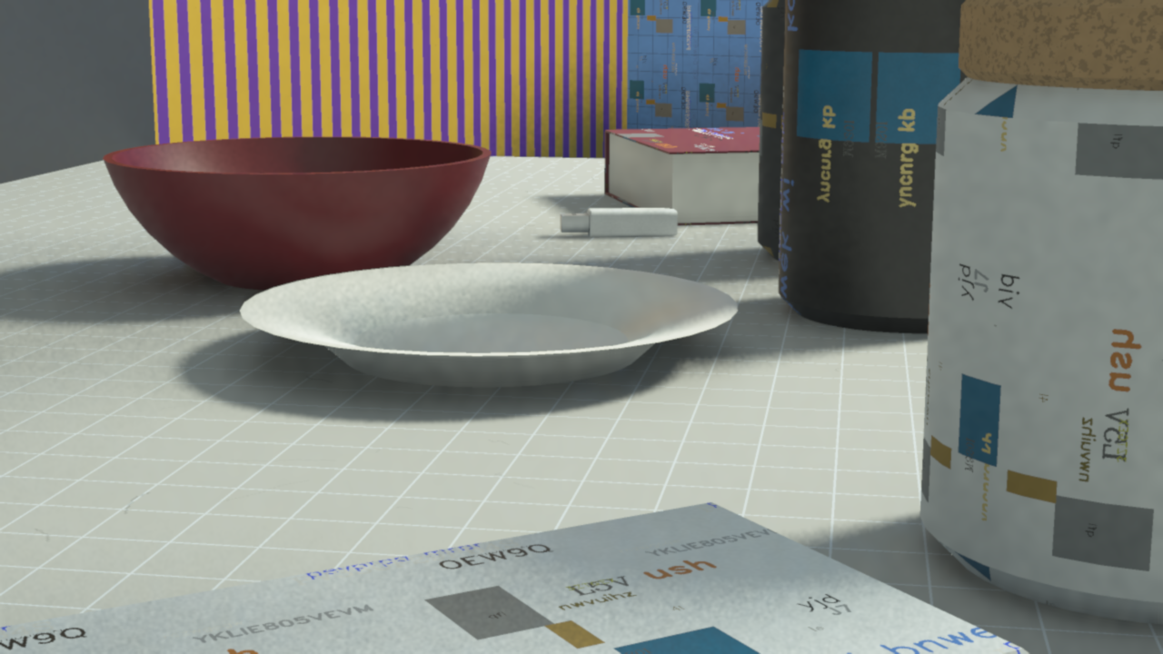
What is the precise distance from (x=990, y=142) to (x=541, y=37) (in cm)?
389.2

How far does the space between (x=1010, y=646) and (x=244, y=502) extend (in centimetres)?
18.6

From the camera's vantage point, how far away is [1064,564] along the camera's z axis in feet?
0.926

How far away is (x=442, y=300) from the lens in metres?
0.531

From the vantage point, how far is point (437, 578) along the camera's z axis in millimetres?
233

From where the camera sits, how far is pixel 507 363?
43.9 cm

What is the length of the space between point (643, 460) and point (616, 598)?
0.155 m

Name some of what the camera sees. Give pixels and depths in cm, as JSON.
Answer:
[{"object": "plug", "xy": [621, 222], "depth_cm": 71.3}, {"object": "plate", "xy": [489, 320], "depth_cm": 51.8}]

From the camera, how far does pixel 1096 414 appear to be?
27.5 cm

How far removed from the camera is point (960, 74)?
19.61 inches

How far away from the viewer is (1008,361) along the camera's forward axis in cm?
28.4

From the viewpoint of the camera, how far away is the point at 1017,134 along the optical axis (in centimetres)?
27.7

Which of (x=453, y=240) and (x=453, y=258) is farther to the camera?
(x=453, y=240)

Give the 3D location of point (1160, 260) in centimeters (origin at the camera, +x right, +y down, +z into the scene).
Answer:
(9.1, -1.1, 26.6)

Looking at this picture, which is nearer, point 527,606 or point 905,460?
point 527,606

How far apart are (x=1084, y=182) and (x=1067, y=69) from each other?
0.019 m

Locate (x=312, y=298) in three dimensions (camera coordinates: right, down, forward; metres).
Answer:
(-0.081, -0.009, 0.508)

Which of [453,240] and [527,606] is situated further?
[453,240]
